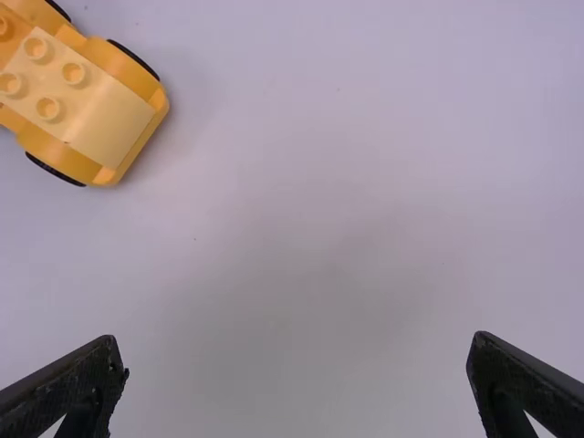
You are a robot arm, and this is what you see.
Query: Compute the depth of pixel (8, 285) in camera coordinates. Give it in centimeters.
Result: 16.6 cm
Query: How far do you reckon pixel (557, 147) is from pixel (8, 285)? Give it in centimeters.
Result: 28.8 cm
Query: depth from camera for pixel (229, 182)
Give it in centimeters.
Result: 17.6 cm
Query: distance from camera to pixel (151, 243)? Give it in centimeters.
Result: 17.2 cm
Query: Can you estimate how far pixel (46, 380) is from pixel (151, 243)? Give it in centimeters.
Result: 10.7 cm
